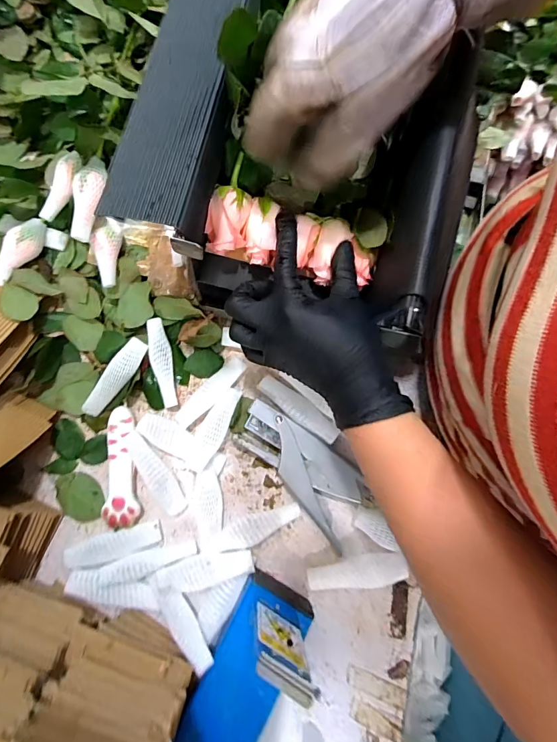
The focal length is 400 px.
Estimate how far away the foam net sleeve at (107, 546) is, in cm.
37.4
